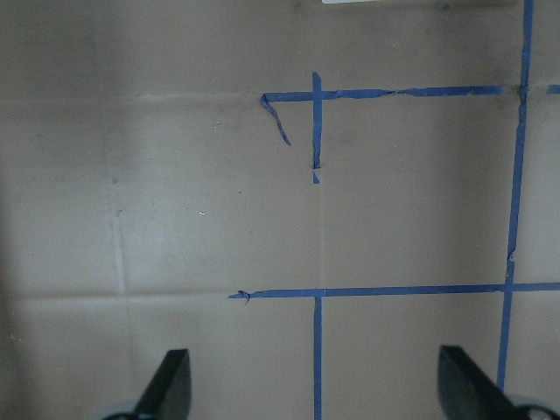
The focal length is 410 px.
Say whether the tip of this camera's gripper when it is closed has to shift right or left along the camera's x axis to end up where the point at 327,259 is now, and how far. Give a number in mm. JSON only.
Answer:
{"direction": "right", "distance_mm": 45}

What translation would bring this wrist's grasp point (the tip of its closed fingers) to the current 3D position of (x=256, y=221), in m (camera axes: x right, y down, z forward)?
(-0.042, -0.043, 0.338)

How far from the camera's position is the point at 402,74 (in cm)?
46.7

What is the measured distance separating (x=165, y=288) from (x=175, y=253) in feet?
0.158

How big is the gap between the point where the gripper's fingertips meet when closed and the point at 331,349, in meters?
0.391

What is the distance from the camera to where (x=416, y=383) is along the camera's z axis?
0.536 metres

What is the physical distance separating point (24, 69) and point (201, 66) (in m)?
0.205

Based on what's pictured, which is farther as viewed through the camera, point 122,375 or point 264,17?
point 122,375

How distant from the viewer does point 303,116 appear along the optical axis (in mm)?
476

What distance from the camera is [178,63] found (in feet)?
1.529

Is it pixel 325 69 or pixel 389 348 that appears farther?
pixel 389 348

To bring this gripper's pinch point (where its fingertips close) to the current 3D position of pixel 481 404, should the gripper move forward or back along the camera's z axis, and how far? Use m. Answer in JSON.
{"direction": "back", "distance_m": 0.047}

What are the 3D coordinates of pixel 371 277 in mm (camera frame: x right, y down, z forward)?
(112, 85, 510)

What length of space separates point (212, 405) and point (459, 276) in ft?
1.196

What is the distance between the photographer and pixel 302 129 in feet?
1.569

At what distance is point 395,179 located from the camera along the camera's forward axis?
48.8 centimetres

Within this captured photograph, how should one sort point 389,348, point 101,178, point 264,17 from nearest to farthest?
point 264,17
point 101,178
point 389,348

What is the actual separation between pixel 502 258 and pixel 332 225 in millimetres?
217

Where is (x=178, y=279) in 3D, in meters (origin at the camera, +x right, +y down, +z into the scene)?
(-0.131, 0.088, 0.512)

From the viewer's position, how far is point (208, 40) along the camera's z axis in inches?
18.17

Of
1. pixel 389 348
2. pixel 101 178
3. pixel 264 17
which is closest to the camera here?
pixel 264 17

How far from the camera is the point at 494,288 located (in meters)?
0.511

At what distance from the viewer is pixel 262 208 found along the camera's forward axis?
495 mm

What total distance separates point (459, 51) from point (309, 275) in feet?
1.034

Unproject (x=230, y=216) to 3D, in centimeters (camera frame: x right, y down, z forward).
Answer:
(-6.3, 0.8, 49.8)

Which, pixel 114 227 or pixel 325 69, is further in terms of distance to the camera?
pixel 114 227

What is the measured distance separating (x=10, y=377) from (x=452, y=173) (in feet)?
2.063
